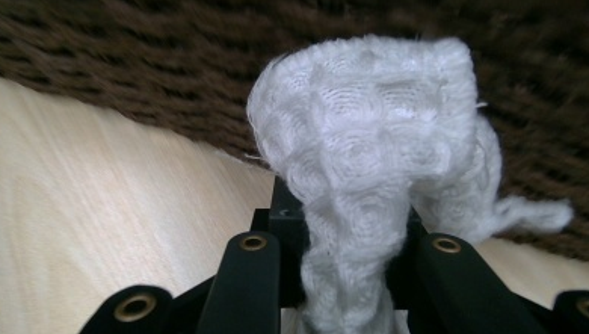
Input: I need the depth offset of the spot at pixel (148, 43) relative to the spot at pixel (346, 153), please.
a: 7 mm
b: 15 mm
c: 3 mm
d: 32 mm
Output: d: 32 mm
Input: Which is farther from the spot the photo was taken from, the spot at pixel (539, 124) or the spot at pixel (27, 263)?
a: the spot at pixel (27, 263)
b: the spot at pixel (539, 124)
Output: a: the spot at pixel (27, 263)
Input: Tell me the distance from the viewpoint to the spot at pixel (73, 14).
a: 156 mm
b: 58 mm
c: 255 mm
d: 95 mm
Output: d: 95 mm
